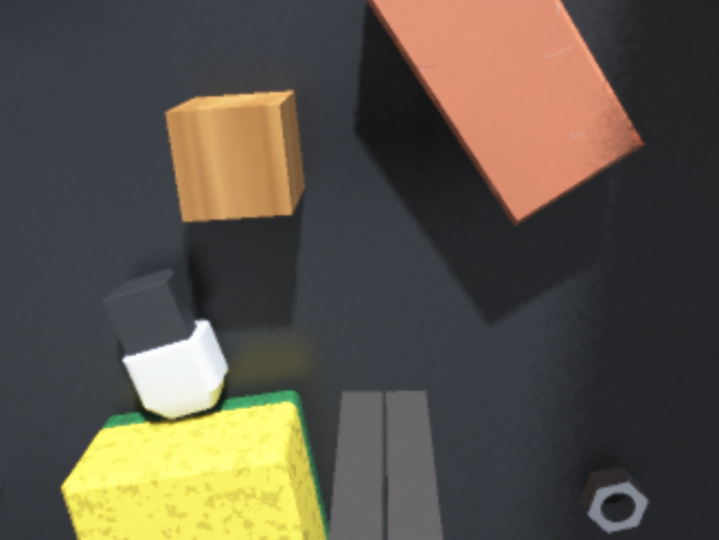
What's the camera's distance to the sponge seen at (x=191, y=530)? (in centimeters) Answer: It's 20.1 cm away.
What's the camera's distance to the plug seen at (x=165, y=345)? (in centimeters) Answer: It's 20.5 cm away.
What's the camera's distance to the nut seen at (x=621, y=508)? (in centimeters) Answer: It's 23.0 cm away.
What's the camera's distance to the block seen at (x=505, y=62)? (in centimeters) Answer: It's 16.4 cm away.
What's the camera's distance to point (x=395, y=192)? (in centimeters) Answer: It's 20.2 cm away.
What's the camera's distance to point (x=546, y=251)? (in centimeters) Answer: It's 20.6 cm away.
